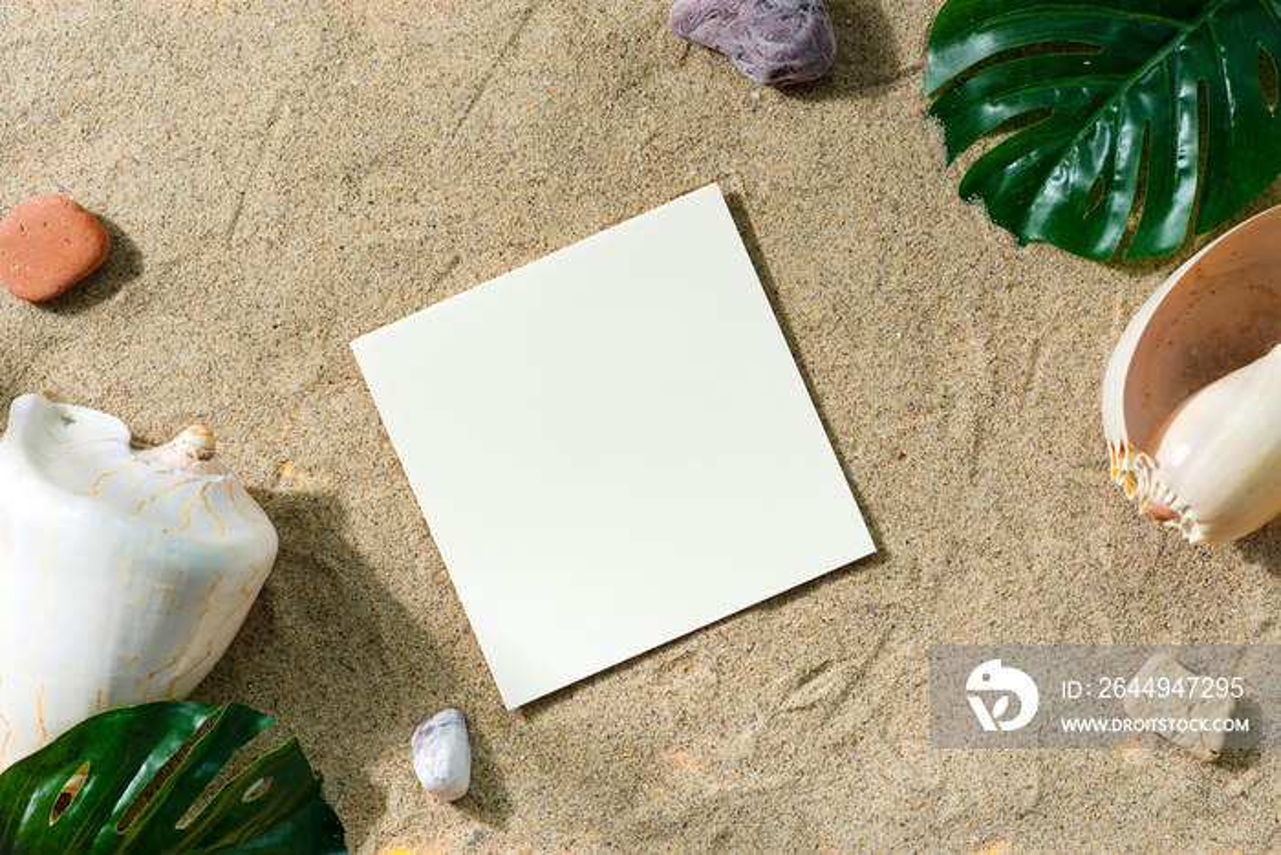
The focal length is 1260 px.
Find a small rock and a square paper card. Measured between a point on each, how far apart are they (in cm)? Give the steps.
Small rock: pixel (1181, 705), depth ≈ 41.3 cm
Square paper card: pixel (612, 445), depth ≈ 42.2 cm
Gap across the image ≈ 20.4 cm
Depth gap = 42.2 − 41.3 = 0.9 cm
Total distance = √(gap across the image² + depth gap²) = √(20.4² + 0.9²) = 20.4 cm
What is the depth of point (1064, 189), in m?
0.411
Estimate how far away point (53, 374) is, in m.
0.424
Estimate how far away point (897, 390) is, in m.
0.420
